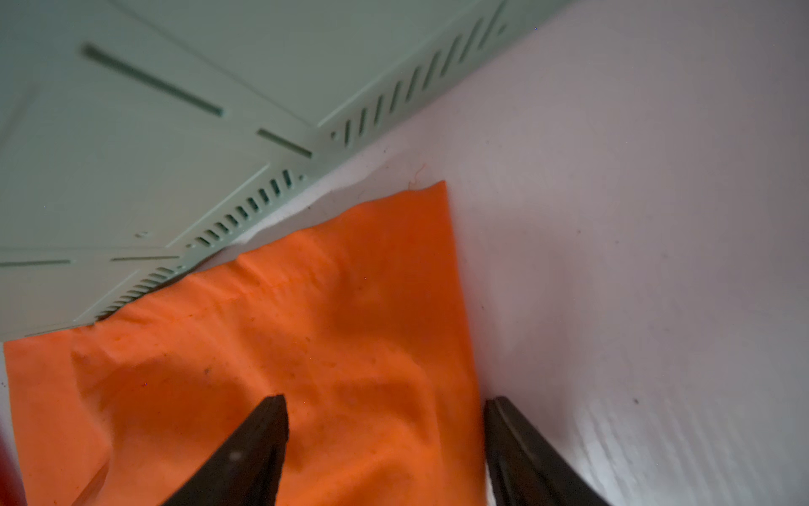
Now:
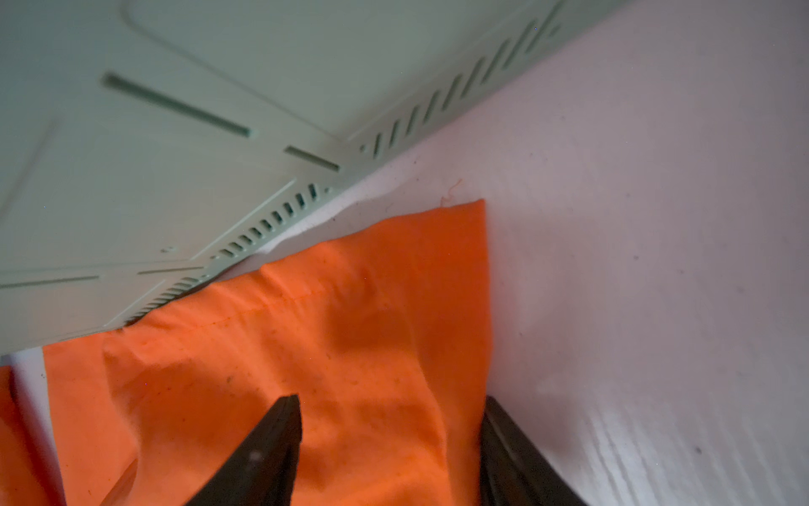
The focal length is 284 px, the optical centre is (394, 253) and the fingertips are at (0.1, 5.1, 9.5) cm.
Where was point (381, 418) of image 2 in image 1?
[358, 398]
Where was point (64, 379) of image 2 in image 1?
[27, 384]
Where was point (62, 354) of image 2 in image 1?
[26, 357]
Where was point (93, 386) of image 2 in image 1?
[61, 389]
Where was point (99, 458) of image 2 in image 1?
[66, 465]
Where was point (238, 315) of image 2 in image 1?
[215, 305]
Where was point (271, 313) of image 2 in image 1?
[249, 302]
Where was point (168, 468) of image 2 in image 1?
[142, 460]
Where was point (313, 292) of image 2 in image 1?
[290, 279]
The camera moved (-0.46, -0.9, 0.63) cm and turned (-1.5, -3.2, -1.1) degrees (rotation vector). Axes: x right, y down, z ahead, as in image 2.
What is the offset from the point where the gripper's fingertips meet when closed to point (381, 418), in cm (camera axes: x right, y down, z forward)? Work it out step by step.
Match in image 1: (358, 398)
Lens distortion: small
Without the rotation = (358, 398) rotated by (1.5, 3.2, 1.1) degrees = (372, 387)
Disparity in y = 387 - 418 = -31 px
Pixels from centre = 387 - 253 = 134 px
Depth = (focal length * move down - pixels from centre * move ahead) / disparity = (284 * (-0.9) - 134 * 0.63) / (-31) = (-255.6 - 84.42) / (-31) = -340.02 / (-31) = 11.0 cm
Right of the camera: about -0.5 cm
Down from the camera: about 6.0 cm
Offset = (right, down, depth) - fingertips = (-0.5, 6.0, 11.0) - (0.1, 5.1, 9.5) = (-0.6, 0.9, 1.5) cm
Between the fingers? maybe
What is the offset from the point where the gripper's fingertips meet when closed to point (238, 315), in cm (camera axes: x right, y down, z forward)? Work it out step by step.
Match in image 1: (215, 305)
Lens distortion: small
Without the rotation = (215, 305) rotated by (1.5, 3.2, 1.1) degrees = (236, 293)
Disparity in y = 293 - 315 = -22 px
Pixels from centre = 293 - 253 = 40 px
Depth = (focal length * move down - pixels from centre * move ahead) / disparity = (284 * (-0.9) - 40 * 0.63) / (-22) = (-255.6 - 25.2) / (-22) = -280.8 / (-22) = 12.8 cm
Right of the camera: about -7.0 cm
Down from the camera: about 2.6 cm
Offset = (right, down, depth) - fingertips = (-7.0, 2.6, 12.8) - (0.1, 5.1, 9.5) = (-7.1, -2.5, 3.3) cm
Between the fingers? no
